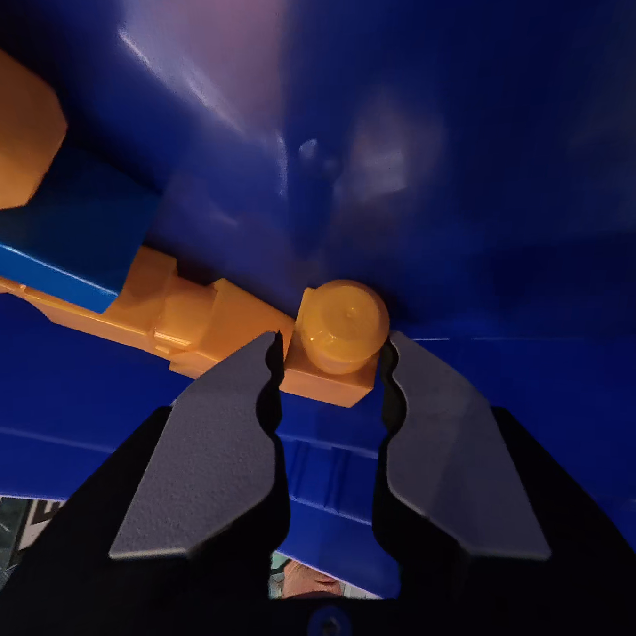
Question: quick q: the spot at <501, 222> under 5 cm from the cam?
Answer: no

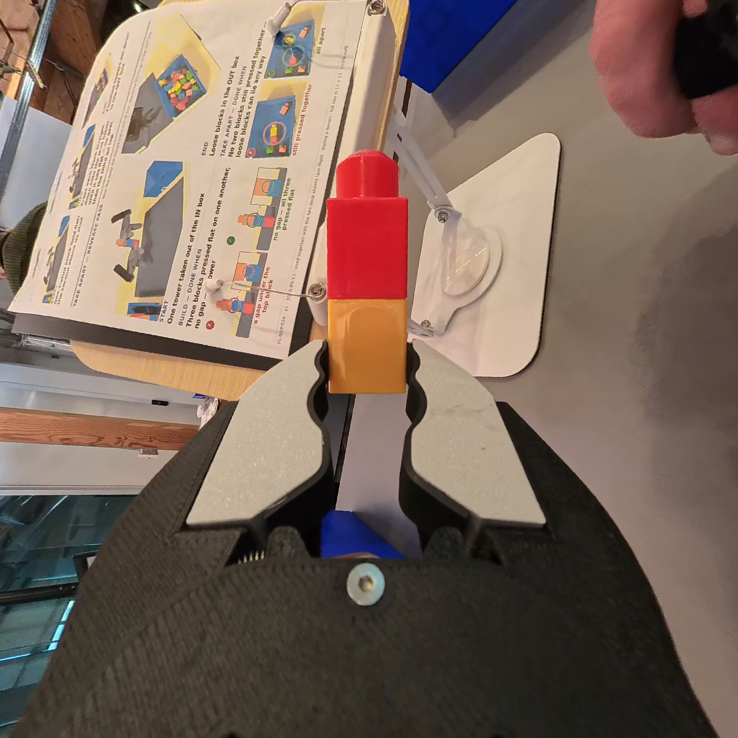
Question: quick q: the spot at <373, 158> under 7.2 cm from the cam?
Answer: no

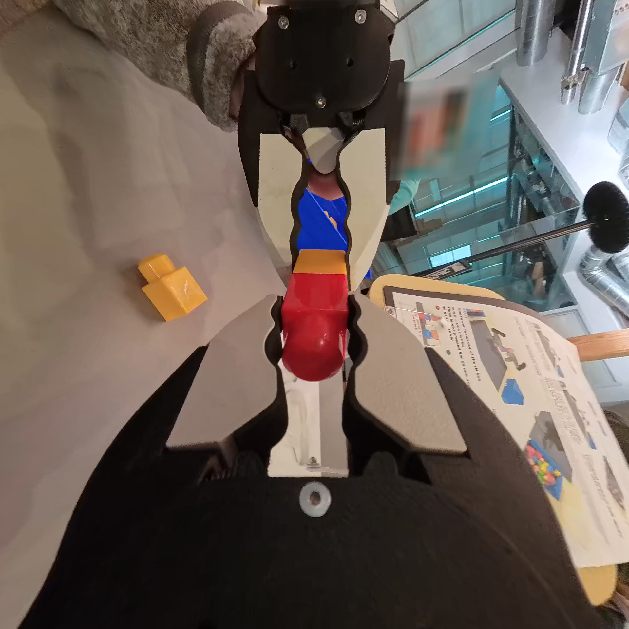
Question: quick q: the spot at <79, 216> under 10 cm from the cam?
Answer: no

